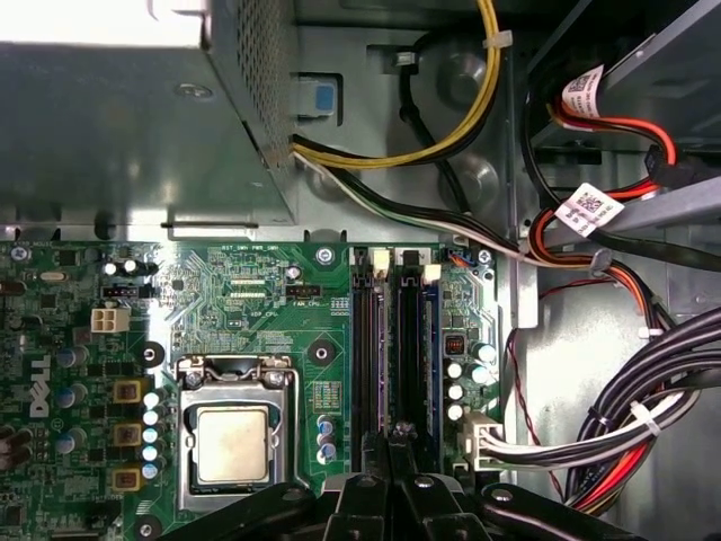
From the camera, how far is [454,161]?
0.218 m

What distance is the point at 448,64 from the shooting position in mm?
220

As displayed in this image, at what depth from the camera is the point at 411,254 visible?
192 mm

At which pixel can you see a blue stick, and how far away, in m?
[432, 338], 0.188 m

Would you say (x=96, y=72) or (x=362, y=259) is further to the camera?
(x=362, y=259)

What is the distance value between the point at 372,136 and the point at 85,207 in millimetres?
127

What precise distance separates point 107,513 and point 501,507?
0.573 ft

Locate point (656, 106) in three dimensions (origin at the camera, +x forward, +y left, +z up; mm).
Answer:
(165, -111, 64)

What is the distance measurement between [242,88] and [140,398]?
152mm

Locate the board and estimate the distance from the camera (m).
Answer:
(252, 282), 0.199 m

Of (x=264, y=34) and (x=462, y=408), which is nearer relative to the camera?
(x=264, y=34)

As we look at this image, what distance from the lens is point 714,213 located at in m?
0.106

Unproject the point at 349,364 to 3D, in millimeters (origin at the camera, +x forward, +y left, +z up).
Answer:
(199, 4, -39)

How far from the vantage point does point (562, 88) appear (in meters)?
0.162

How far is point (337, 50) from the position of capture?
0.218 metres

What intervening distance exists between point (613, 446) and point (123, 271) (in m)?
0.205

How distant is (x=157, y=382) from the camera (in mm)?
193

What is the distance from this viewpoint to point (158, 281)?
0.197 meters

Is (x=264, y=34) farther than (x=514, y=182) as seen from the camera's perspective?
No
